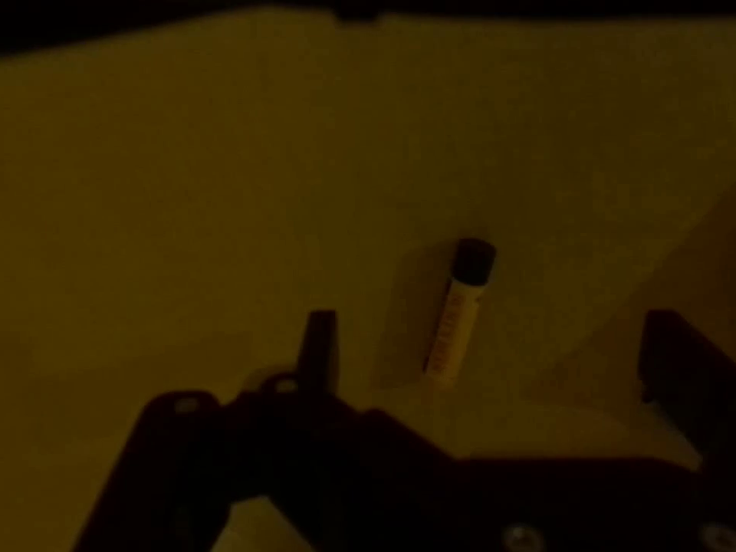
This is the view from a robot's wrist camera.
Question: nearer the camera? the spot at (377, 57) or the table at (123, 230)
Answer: The spot at (377, 57)

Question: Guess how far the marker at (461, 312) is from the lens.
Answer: 24.4 cm

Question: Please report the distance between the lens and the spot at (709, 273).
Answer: 23.9 cm

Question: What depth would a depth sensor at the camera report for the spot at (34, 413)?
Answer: 29.0 cm

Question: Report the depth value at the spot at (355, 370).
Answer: 27.0 cm

